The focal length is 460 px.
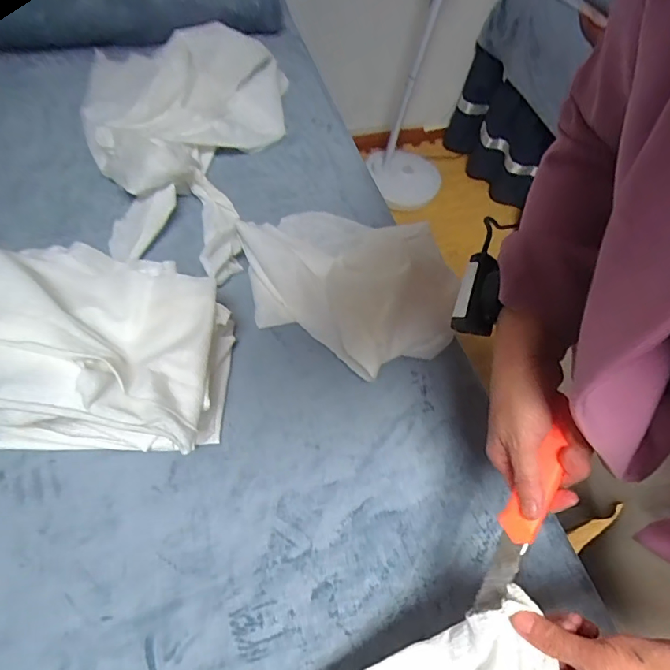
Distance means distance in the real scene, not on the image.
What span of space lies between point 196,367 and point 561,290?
1.106 feet

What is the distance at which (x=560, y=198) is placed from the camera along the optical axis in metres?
0.365

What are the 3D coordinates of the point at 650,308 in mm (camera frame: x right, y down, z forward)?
(149, -12, 219)

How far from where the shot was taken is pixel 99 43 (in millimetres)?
804

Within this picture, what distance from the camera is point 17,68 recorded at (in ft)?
2.565

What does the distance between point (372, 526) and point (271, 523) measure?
4.24 inches

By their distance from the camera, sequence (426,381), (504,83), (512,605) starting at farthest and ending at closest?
(504,83)
(426,381)
(512,605)

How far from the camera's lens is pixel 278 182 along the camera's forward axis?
2.486 ft

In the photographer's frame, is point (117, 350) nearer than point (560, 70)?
Yes

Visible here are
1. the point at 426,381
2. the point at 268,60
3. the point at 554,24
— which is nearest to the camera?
the point at 426,381

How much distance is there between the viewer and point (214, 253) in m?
0.613

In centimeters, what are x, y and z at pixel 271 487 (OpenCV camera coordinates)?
(-7.0, 16.9, 51.5)

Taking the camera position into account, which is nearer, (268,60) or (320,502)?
(320,502)

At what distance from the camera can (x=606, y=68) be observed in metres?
0.309

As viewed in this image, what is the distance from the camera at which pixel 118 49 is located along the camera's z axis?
0.805 m

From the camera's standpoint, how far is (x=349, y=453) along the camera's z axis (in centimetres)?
53.7

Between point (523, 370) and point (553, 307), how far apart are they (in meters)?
0.056

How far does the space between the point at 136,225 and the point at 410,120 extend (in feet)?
4.206

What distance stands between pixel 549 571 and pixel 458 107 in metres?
1.675

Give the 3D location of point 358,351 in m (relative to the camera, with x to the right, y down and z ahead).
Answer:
(0.027, 0.020, 0.542)

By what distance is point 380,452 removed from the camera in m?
0.541

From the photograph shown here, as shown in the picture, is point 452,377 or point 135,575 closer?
point 135,575

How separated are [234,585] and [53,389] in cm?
25.5
